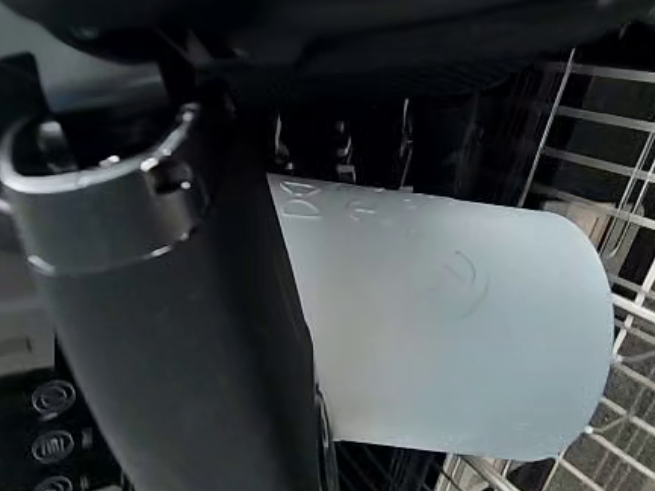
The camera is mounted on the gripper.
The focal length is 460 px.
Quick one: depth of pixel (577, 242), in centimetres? 13.2 cm or so.
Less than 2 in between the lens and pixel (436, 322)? no
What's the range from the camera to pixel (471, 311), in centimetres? Maybe 11.2 cm.
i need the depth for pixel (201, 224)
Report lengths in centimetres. About 6.1 cm from the camera.
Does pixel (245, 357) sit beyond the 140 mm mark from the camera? no
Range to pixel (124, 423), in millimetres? The camera is 75 mm from pixel (124, 423).
